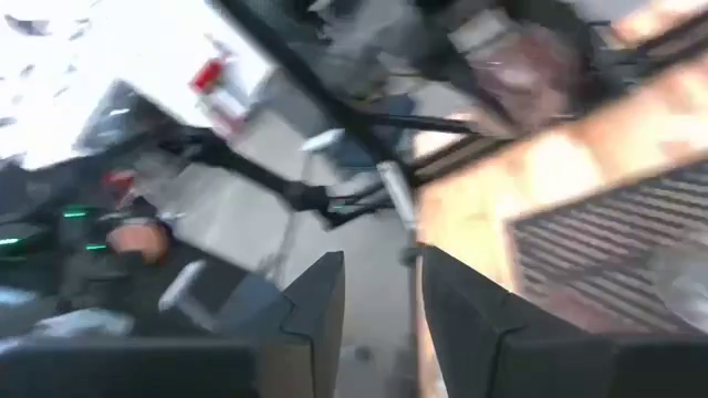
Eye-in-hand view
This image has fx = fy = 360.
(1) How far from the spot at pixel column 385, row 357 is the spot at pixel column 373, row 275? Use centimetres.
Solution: Straight line: 47.3 centimeters.
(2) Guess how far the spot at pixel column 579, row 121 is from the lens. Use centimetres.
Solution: It's 61.3 centimeters away.
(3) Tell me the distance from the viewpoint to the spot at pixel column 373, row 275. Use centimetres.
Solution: The depth is 198.5 centimeters.
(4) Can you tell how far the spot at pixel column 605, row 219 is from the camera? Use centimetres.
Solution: I'd say 35.6 centimeters.
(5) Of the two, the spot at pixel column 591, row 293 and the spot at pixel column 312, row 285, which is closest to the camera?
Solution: The spot at pixel column 312, row 285 is closer.
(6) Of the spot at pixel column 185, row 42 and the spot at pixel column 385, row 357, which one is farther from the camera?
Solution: The spot at pixel column 185, row 42 is farther.
